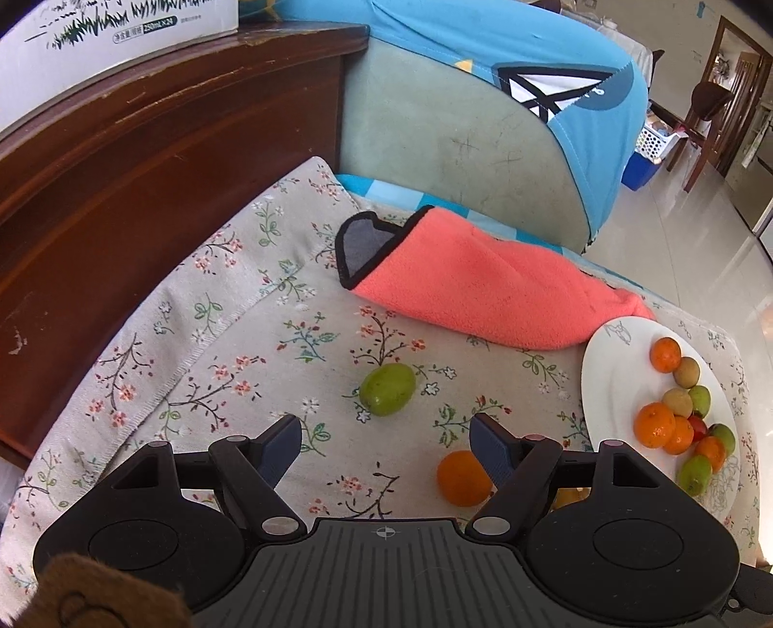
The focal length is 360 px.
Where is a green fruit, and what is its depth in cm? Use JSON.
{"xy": [388, 396], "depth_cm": 20.5}
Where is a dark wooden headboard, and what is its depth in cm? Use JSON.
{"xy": [145, 169], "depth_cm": 17.3}
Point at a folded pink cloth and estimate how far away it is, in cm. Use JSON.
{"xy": [483, 290], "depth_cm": 26.5}
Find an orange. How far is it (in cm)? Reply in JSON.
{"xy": [462, 478], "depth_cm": 17.6}
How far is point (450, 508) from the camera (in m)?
0.188
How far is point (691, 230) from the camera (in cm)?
124.8
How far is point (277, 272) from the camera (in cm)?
27.6
